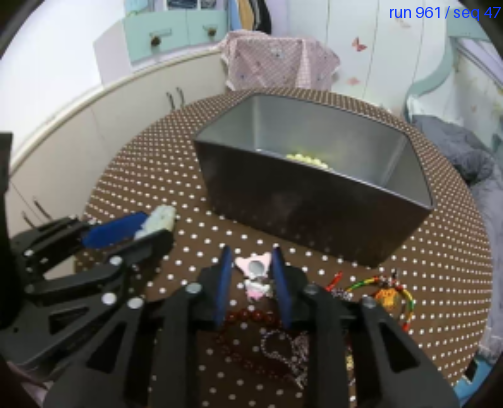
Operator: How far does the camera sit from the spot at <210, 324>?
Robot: Depth: 6.2 centimeters.
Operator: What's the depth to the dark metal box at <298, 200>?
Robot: The depth is 10.2 centimeters.
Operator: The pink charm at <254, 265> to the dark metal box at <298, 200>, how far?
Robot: 4.9 centimeters or so.
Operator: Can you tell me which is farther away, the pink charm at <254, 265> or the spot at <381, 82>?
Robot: The spot at <381, 82> sits farther back.
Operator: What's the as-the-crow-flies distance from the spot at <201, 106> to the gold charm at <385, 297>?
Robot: It's about 36.4 centimeters.
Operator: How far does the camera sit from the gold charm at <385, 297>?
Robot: 9.2 centimeters, roughly.
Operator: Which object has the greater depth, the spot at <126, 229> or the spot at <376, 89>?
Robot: The spot at <376, 89> is further.
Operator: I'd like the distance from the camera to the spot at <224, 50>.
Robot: Maybe 83.1 centimeters.
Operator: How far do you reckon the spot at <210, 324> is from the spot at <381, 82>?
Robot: About 181.7 centimeters.
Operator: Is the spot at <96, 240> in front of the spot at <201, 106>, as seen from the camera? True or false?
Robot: true
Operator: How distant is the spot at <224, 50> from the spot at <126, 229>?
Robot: About 113.4 centimeters.
